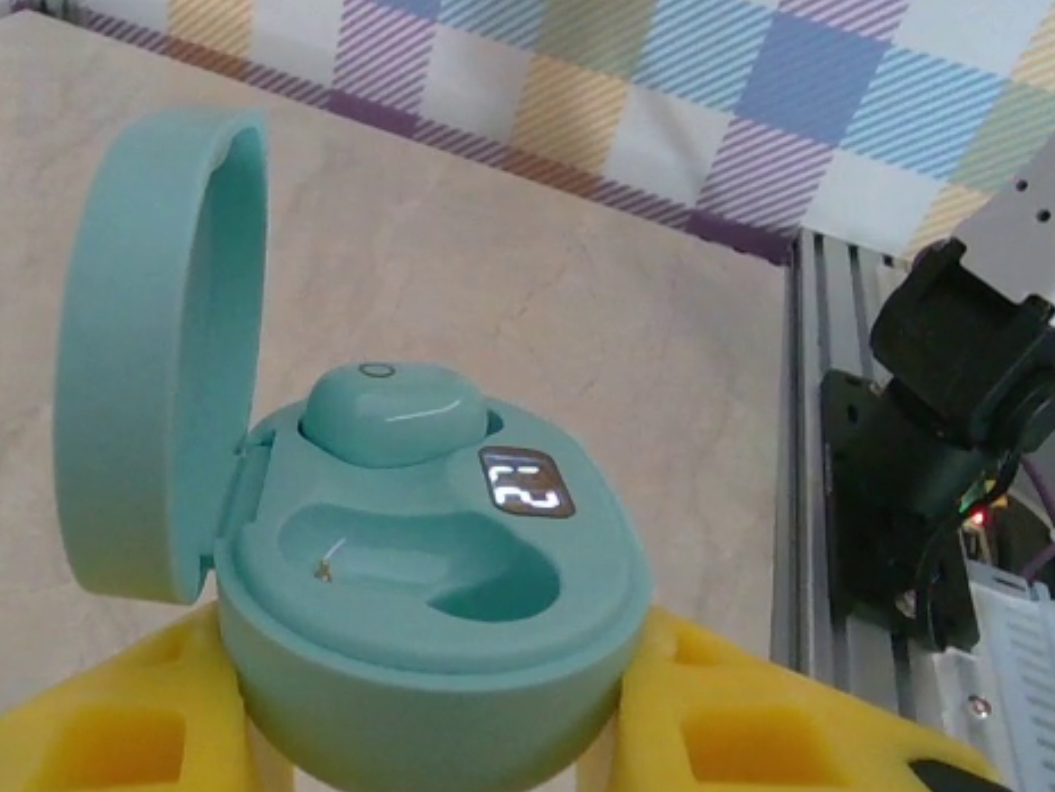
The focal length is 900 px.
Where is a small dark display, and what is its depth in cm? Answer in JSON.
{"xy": [524, 481], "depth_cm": 9.1}
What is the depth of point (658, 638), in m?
0.077
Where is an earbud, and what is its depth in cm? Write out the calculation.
Location: (374, 413)
Edges: (303, 415), (487, 415)
Size in pixels = 487 − 303 = 184 px
Real size ≈ 2.0 cm
Depth = focal length × real size / size in pixels = 900 × 2.0 / 184 = 9.8 cm
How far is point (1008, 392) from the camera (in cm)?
40.8
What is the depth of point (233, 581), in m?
0.073
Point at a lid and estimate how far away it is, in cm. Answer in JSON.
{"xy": [164, 276], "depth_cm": 5.9}
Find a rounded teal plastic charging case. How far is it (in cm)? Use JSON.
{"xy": [428, 561], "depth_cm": 8.4}
